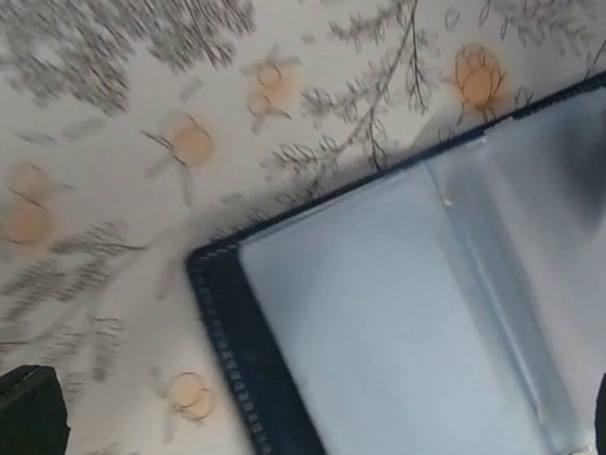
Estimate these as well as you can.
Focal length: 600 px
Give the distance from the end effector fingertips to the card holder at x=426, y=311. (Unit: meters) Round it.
~0.09 meters
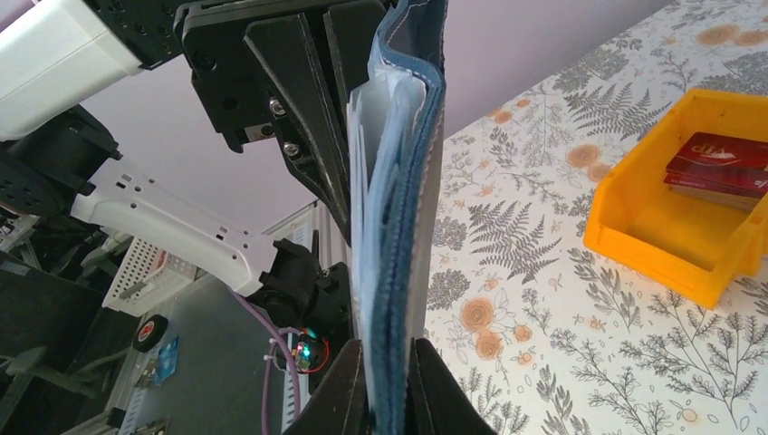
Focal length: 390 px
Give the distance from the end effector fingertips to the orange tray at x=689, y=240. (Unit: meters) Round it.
~0.40 meters
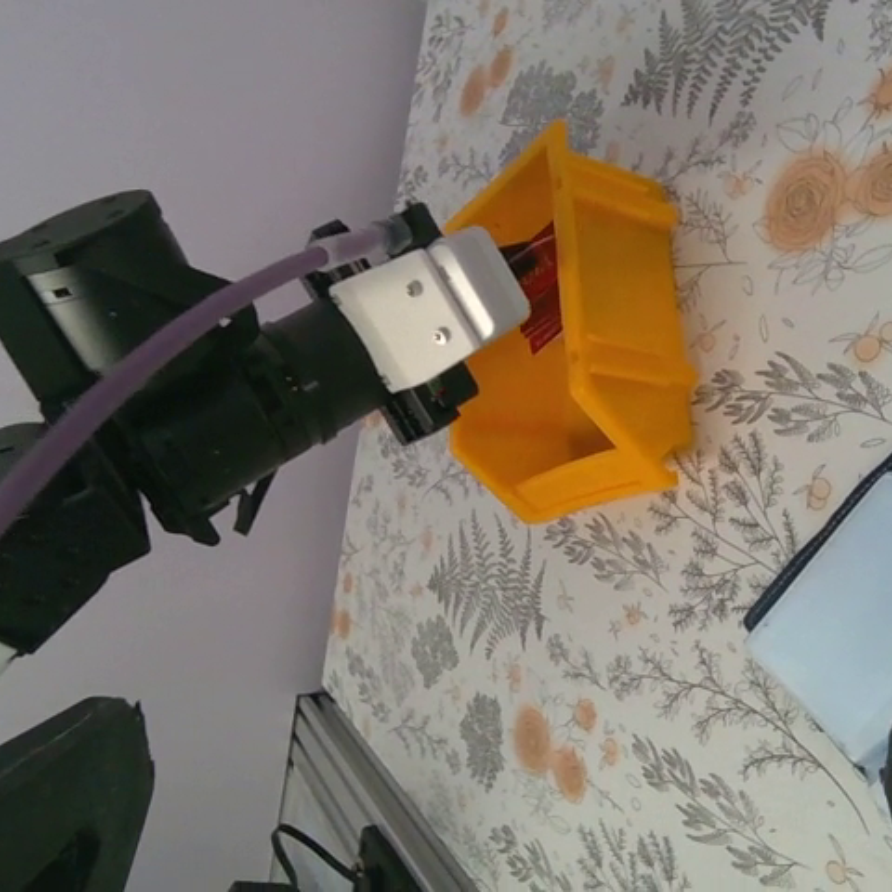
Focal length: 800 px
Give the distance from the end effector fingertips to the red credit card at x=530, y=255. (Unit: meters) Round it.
~0.33 meters
